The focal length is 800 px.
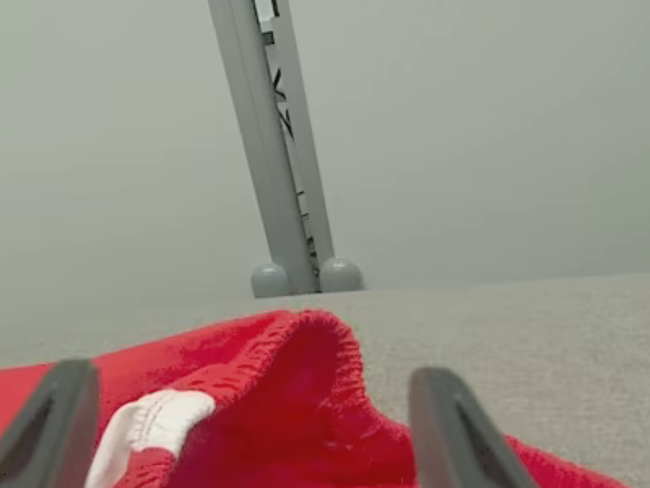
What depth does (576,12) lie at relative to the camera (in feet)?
2.07

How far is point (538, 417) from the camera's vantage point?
0.30m

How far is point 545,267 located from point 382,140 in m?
0.18

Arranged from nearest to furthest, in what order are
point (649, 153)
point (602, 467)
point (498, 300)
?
point (602, 467), point (498, 300), point (649, 153)

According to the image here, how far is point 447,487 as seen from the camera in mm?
85

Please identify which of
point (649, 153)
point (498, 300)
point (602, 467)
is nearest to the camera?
point (602, 467)

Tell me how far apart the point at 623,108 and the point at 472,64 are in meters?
0.12

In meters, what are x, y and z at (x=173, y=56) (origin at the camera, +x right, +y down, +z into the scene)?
(-0.132, -0.160, 0.705)

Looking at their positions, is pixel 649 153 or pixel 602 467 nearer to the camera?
pixel 602 467

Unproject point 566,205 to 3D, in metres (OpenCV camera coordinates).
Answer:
(0.201, -0.030, 0.695)

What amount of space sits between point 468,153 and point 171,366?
19.24 inches

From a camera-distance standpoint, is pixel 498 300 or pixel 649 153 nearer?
pixel 498 300

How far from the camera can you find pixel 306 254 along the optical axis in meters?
0.77

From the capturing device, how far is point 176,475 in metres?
0.23

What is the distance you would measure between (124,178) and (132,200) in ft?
0.08

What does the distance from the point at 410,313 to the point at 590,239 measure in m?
0.35

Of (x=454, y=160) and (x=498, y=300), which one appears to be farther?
(x=454, y=160)

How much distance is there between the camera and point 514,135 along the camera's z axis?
0.68 metres

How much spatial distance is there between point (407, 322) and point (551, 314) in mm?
68

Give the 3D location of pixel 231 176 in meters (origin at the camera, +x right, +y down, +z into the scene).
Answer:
(-0.087, -0.061, 0.745)

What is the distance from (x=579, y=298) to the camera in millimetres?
394

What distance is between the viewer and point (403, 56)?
671 mm

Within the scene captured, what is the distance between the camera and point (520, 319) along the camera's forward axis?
1.258 ft
